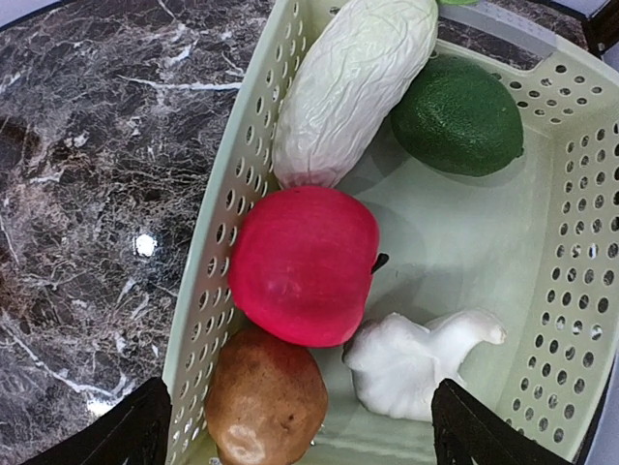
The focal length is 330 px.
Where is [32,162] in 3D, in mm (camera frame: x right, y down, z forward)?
(-242, -64, 226)

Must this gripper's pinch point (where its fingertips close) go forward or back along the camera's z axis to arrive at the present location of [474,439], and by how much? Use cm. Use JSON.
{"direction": "back", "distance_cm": 2.8}

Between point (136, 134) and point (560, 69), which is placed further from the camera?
point (136, 134)

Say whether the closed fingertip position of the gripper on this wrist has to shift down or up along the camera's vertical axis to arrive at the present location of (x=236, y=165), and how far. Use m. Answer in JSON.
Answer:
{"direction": "up", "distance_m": 0.080}

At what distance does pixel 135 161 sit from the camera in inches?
8.53

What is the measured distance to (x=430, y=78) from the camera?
0.487 ft

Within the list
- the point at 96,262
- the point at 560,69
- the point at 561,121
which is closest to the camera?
the point at 560,69

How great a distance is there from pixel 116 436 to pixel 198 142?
19.1cm

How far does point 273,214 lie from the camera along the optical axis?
13.9cm

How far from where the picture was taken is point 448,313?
0.192m

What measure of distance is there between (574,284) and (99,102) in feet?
1.197

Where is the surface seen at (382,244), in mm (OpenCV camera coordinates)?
(50, 7, 198)

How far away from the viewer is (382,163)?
0.201m

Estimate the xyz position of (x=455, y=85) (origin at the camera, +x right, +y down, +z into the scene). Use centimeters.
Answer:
(7.8, -7.5, 14.4)

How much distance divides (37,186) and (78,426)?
211 mm

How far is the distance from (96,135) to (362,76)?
210 mm

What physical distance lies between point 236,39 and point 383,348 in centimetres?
23.3

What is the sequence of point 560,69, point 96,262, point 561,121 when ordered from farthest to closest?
point 96,262 > point 561,121 > point 560,69

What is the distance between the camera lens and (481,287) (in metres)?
0.192

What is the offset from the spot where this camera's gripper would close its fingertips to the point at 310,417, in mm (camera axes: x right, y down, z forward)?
(5, 41, 57)

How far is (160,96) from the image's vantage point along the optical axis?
0.219 metres

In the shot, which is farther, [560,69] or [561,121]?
[561,121]

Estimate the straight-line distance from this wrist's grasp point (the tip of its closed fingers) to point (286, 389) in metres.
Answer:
0.060

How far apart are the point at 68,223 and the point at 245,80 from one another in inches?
7.61

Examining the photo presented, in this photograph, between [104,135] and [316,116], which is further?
[104,135]

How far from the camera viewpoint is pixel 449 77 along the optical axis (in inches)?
5.72

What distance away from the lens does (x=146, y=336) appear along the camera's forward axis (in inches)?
8.18
